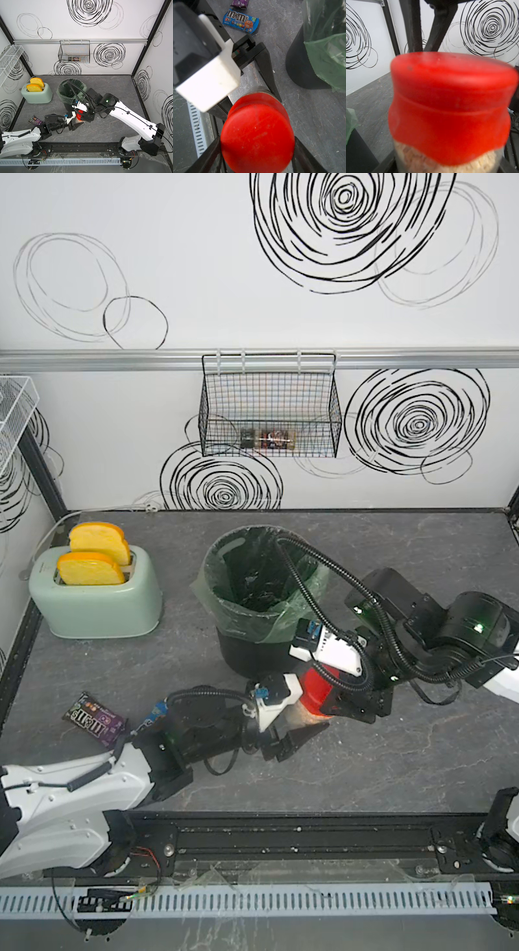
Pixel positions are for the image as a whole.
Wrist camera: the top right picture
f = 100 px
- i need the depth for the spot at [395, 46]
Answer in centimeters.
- Approximately 80.0 cm.
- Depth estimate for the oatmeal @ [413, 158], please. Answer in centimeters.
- Approximately 4.8 cm.
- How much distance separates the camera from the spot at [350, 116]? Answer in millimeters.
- Approximately 165 mm.
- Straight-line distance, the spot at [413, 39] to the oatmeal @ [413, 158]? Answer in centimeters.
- Approximately 7.0 cm.
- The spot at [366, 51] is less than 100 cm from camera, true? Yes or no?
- Yes.
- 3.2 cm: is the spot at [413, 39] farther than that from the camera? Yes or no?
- Yes.
